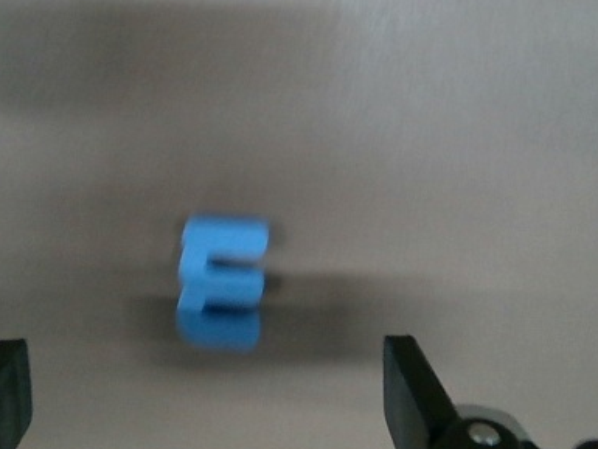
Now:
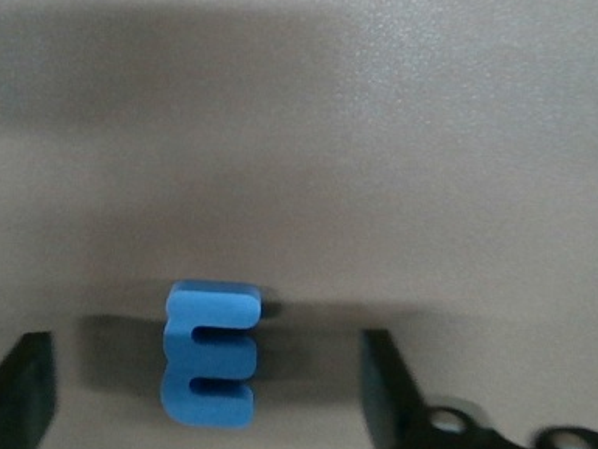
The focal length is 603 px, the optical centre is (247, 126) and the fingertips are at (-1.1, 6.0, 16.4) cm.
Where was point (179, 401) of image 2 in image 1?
[192, 324]
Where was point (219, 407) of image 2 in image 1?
[228, 331]
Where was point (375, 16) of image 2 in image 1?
[376, 10]
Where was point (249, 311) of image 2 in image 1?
[258, 244]
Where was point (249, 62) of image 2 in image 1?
[253, 53]
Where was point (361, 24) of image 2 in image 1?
[363, 18]
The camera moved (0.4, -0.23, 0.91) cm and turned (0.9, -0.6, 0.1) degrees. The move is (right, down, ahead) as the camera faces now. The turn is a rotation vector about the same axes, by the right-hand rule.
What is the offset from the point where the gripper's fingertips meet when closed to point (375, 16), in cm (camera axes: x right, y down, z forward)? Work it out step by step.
Same point in image 1: (376, 10)
Lens distortion: small
Corrected for the turn = (376, 10) rotated by (-0.9, 0.6, -0.1) degrees = (382, 19)
Parallax in x = 382 - 375 = 7 px, too small to triangulate
Estimated depth ≈ 14.7 cm
Right of the camera = (x - centre x) × depth / focal length = (375 - 247) × 14.7 / 603 = 3.1 cm
Down from the camera = (y - centre y) × depth / focal length = (16 - 126) × 14.7 / 603 = -2.7 cm
From the fingertips = (right, down, depth) - fingertips = (3.1, -2.7, 14.7) - (-1.1, 6.0, 16.4) = (4.2, -8.7, -1.7) cm
Between the fingers? no
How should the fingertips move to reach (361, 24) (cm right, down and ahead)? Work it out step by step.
Same point in image 1: (363, 18)
Lens distortion: small
Corrected for the turn = (363, 18) rotated by (-0.9, 0.6, -0.1) degrees = (369, 27)
Parallax in x = 369 - 361 = 8 px, too small to triangulate
Estimated depth ≈ 14.7 cm
Right of the camera = (x - centre x) × depth / focal length = (361 - 247) × 14.7 / 603 = 2.8 cm
Down from the camera = (y - centre y) × depth / focal length = (24 - 126) × 14.7 / 603 = -2.5 cm
From the fingertips = (right, down, depth) - fingertips = (2.8, -2.5, 14.7) - (-1.1, 6.0, 16.4) = (3.9, -8.5, -1.7) cm
Between the fingers? no
